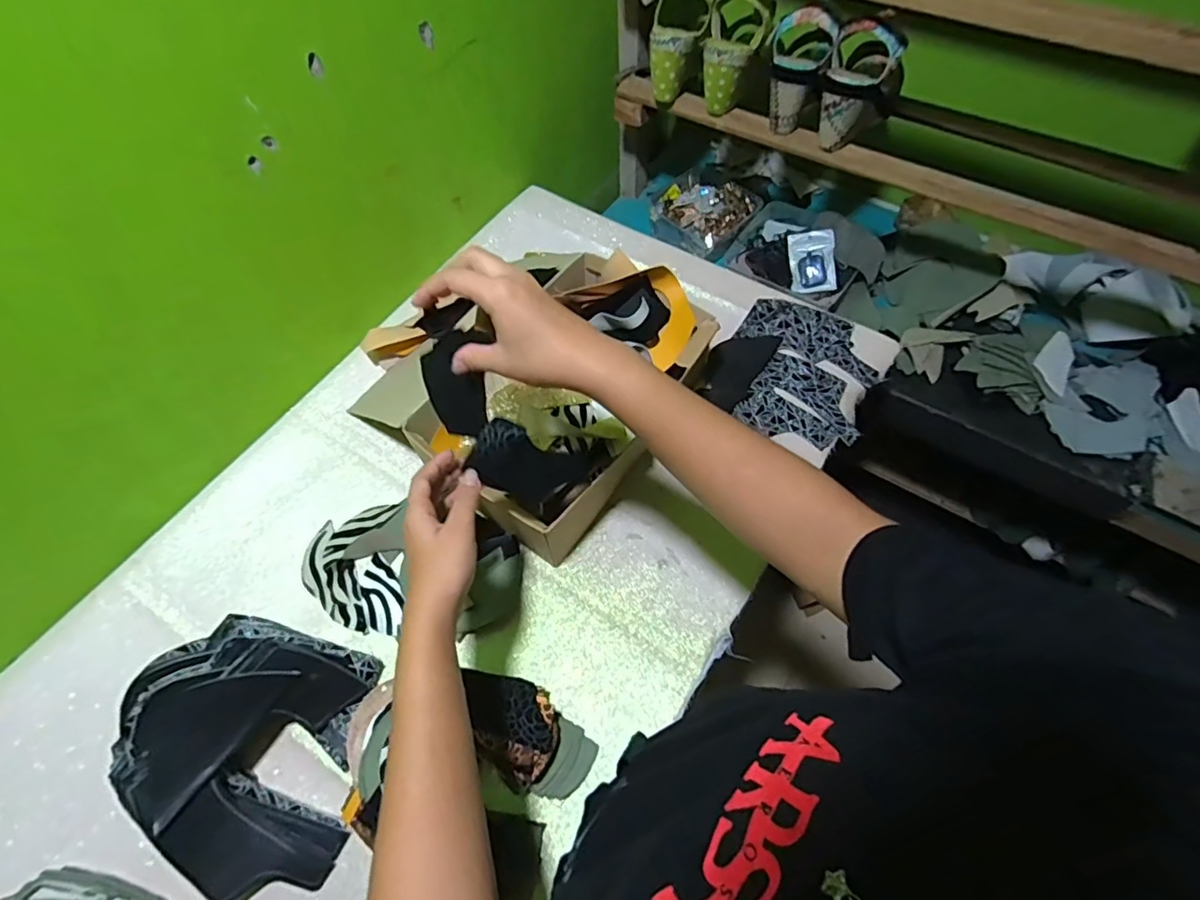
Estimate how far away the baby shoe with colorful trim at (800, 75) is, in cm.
72.9
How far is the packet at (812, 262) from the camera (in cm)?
90.2
